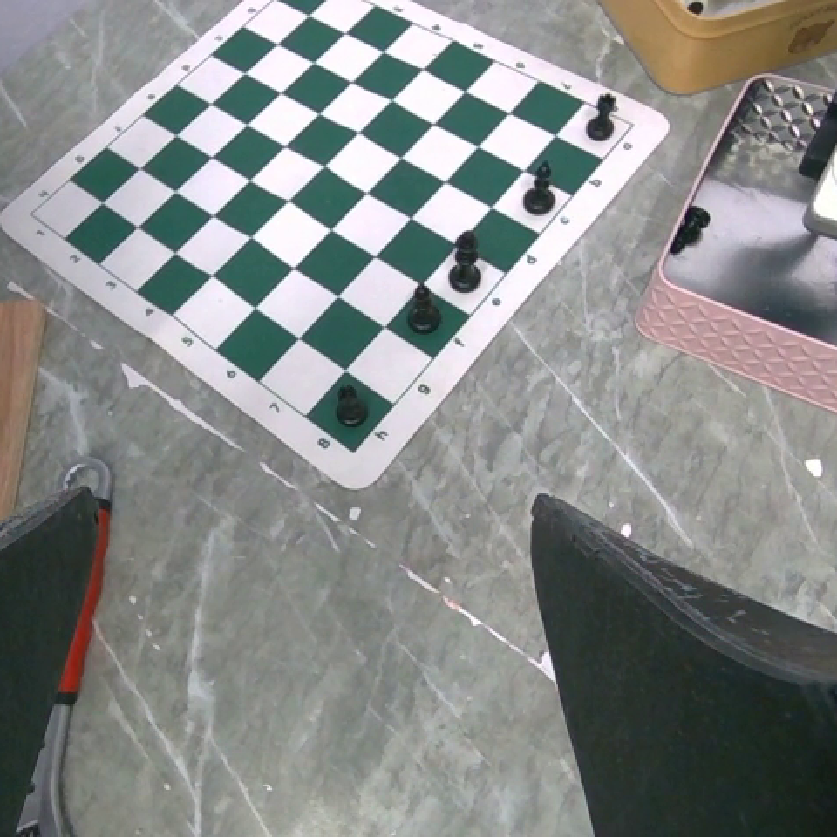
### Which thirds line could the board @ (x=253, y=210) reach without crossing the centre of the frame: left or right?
Left.

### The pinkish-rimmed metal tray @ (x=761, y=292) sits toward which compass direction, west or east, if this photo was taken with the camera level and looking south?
West.

